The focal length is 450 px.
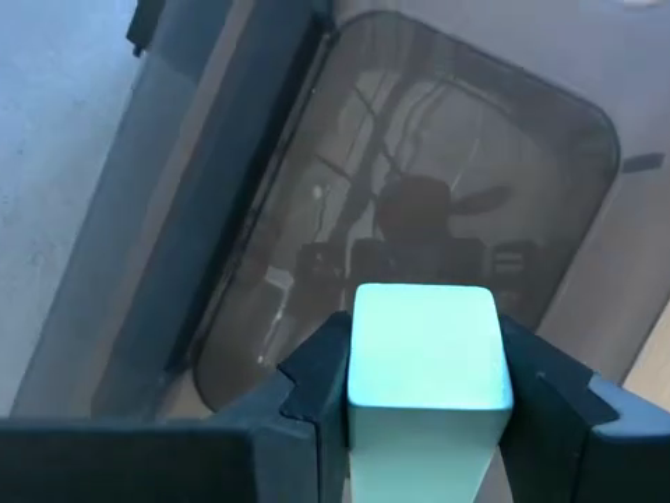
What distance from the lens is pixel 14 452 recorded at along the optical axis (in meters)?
0.04

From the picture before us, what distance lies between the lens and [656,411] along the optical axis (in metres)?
0.06

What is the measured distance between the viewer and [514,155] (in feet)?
0.56

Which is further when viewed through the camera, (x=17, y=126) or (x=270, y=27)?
(x=17, y=126)

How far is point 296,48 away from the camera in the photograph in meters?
0.17

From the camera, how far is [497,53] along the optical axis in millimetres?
171

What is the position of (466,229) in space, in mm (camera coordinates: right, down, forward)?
(53, -9, 177)

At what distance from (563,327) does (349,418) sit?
13.0 centimetres

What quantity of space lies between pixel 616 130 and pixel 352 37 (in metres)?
0.11

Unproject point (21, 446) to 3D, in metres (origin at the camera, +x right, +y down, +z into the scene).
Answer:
(-0.025, 0.015, 0.038)

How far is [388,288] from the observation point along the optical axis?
95 mm

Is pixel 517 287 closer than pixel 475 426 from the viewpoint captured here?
No

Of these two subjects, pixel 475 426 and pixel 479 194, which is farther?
pixel 479 194

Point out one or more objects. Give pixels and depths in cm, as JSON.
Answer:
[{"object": "teal block", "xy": [430, 348], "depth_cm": 8.3}]

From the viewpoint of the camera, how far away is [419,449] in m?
0.08

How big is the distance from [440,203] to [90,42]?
82.5 centimetres

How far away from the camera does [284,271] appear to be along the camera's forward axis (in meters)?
0.19

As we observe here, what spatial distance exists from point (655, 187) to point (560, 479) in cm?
14.9
